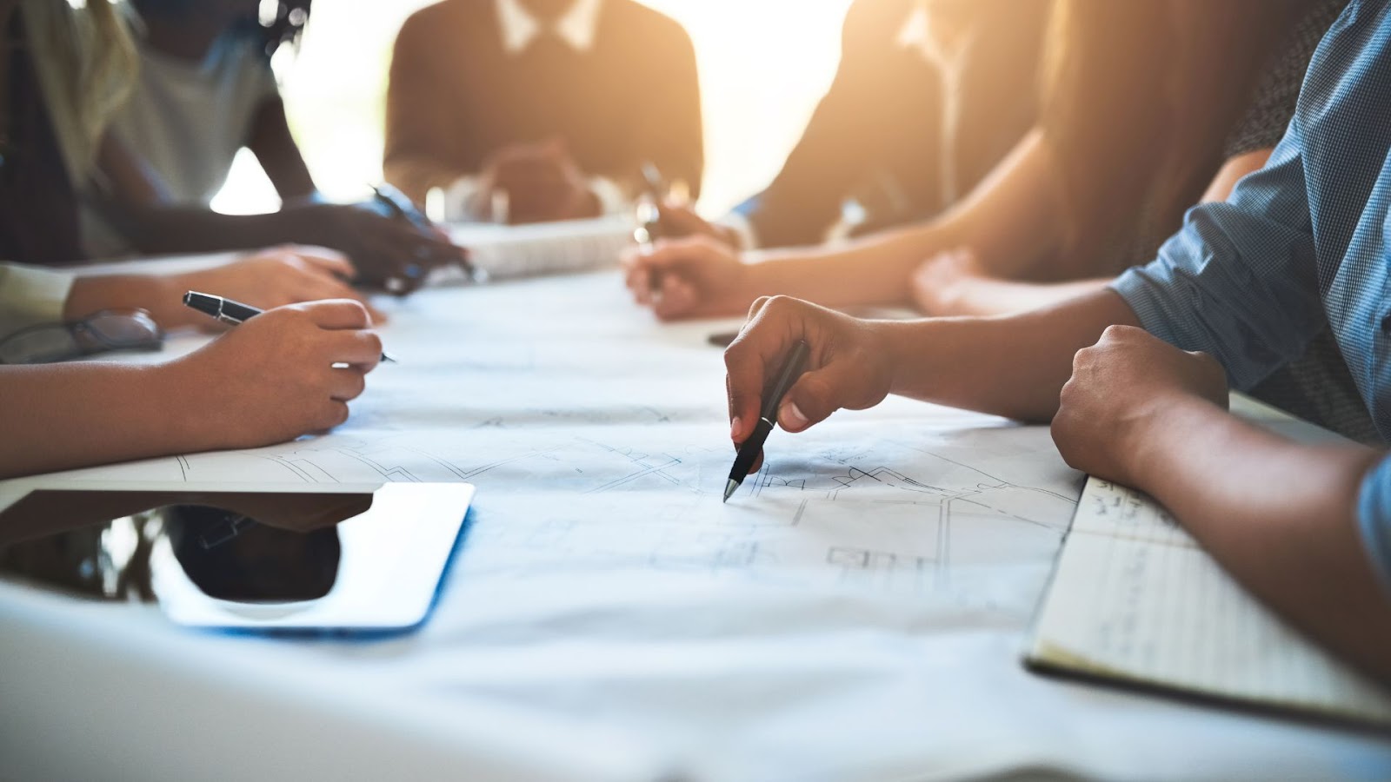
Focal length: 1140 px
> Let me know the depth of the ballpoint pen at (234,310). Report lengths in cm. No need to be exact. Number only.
65
